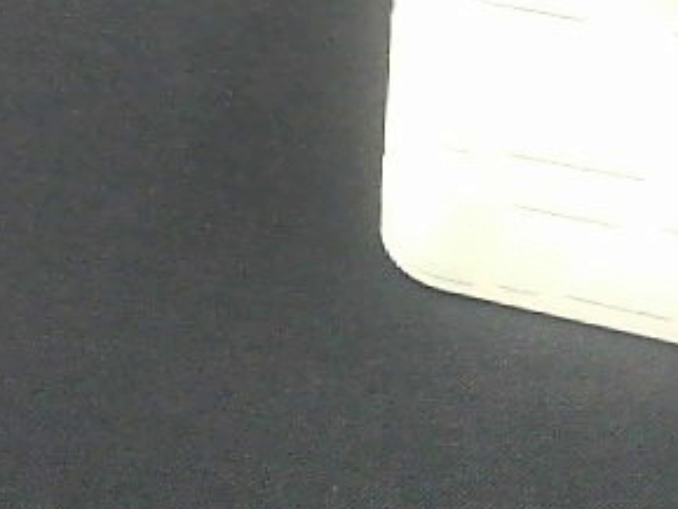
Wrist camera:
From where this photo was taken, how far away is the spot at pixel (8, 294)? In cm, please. about 43.7 centimeters
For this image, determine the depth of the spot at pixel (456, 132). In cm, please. about 39.3 centimeters
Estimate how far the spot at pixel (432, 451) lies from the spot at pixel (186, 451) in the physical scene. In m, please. about 0.085 meters
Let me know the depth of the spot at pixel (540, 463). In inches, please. about 16.0 inches
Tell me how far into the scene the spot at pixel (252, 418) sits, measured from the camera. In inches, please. about 16.1 inches
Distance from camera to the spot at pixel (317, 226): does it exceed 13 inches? yes
